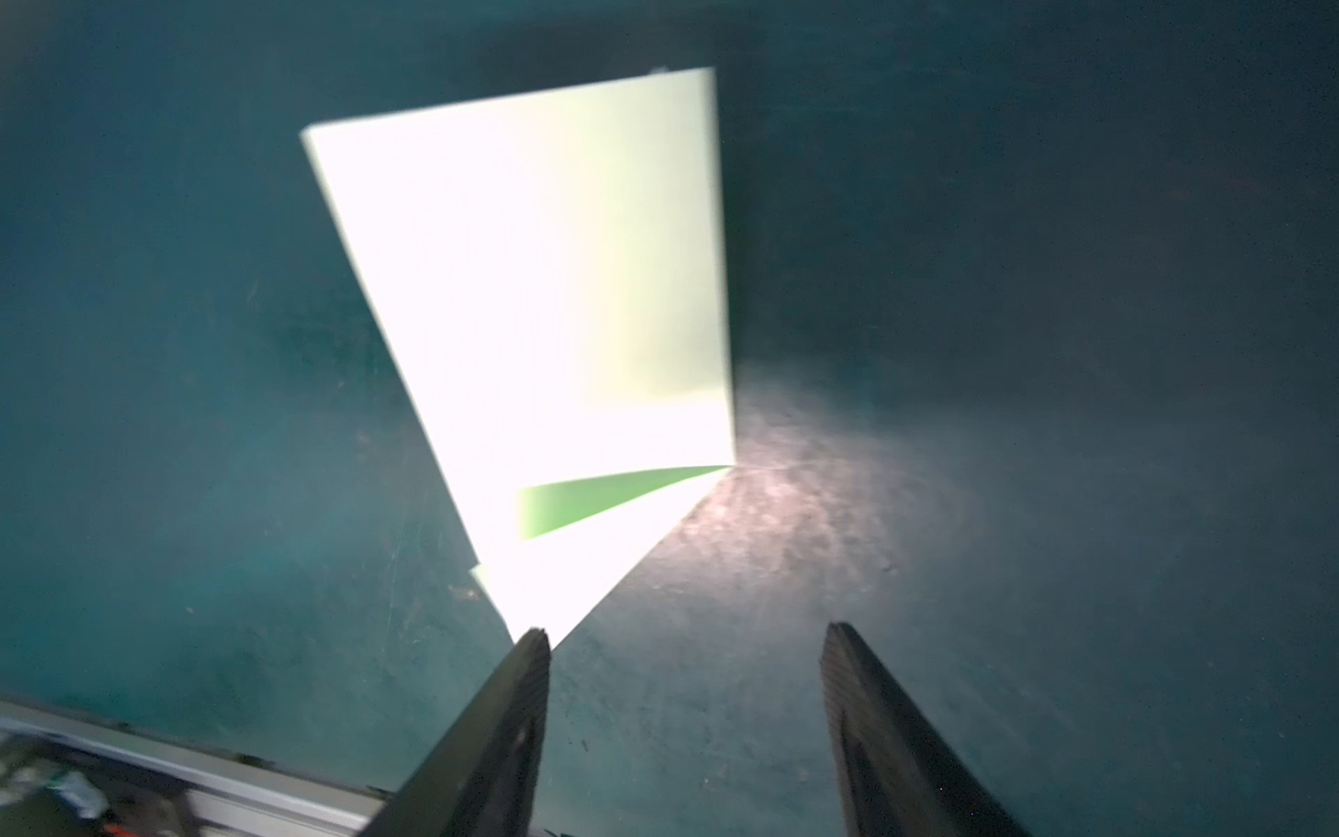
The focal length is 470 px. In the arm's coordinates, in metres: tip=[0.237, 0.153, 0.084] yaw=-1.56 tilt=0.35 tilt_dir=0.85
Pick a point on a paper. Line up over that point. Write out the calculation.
Paper: pixel (527, 216)
Spot straight below the gripper: (722, 493)
Error right in the picture ≈ -0.045 m
Error up in the picture ≈ 0.082 m
Picture right, in the arm's axes = (cos(yaw), sin(yaw)) = (cos(-1.56), sin(-1.56)) = (0.011, -1.000)
Picture up, in the arm's axes = (-sin(yaw), cos(yaw)) = (1.000, 0.011)
Move = error right × picture right + error up × picture up = -0.045 × (0.011, -1.000) + 0.082 × (1.000, 0.011) = (0.082, 0.046) m
Goal = tip + move = (0.237, 0.153) + (0.082, 0.046) = (0.319, 0.199) m
Length of the move = √(0.082² + 0.046²) = 0.094 m
Lined up before moving (within 0.02 m)? 0.094 ≥ 0.02, so no
